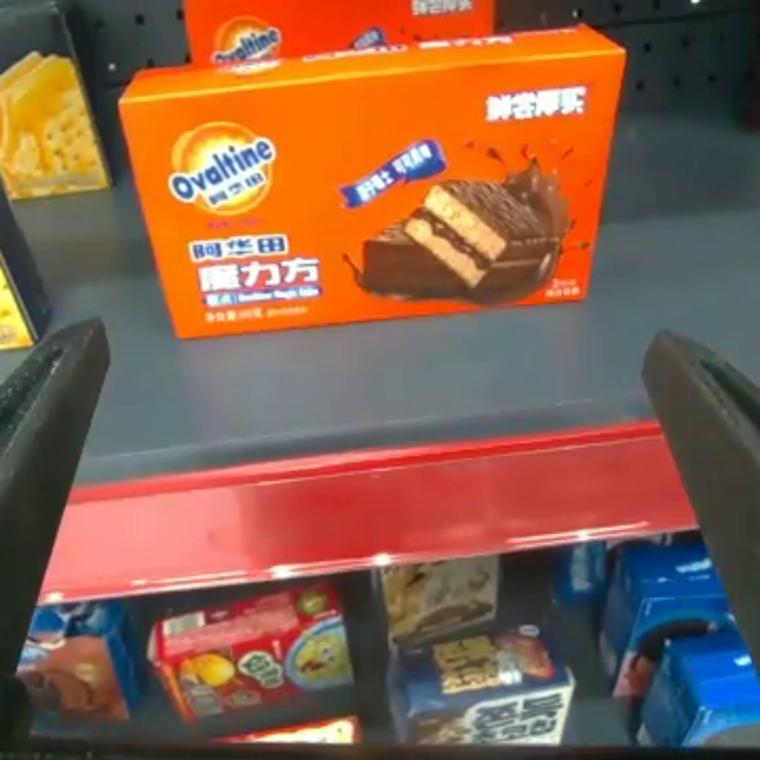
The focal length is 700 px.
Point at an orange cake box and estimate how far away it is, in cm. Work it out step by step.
Pixel: (370, 180)
Edge pixels: (144, 208), (606, 159)
Span in the image = √((606 − 144)² + (208 − 159)²) = 465 px
True span ≈ 16.7 cm
Depth = focal length × true span / span in the image = 700 × 16.7 / 465 = 25.1 cm
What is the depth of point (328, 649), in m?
0.490
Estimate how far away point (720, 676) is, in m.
0.435
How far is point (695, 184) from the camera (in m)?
0.373
